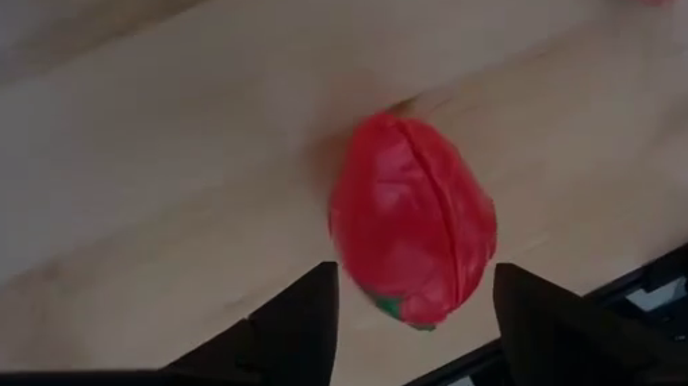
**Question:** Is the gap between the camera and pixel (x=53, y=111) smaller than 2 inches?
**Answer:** No

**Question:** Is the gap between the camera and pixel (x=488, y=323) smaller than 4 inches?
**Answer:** No

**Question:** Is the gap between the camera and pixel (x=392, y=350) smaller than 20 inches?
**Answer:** Yes

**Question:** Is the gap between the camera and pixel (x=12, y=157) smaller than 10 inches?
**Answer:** Yes

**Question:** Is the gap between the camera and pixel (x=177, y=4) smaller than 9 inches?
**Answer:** Yes

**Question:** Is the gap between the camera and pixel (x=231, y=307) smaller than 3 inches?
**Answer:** No

